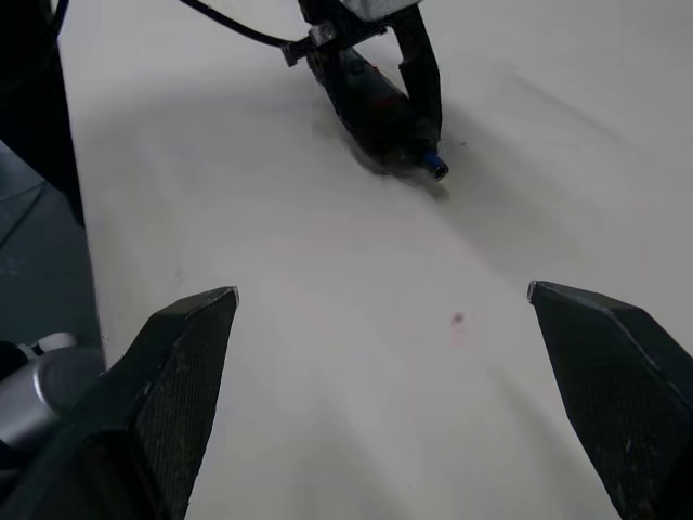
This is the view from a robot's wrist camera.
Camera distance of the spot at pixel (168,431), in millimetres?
64 mm, roughly.

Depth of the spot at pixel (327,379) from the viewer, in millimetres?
It's about 190 mm away.

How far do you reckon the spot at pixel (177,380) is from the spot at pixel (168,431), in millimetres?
It comes to 8 mm.

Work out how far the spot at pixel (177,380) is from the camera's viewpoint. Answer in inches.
Depth: 3 in.

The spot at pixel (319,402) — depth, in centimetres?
That's 18 cm.

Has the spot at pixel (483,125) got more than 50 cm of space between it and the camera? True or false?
false

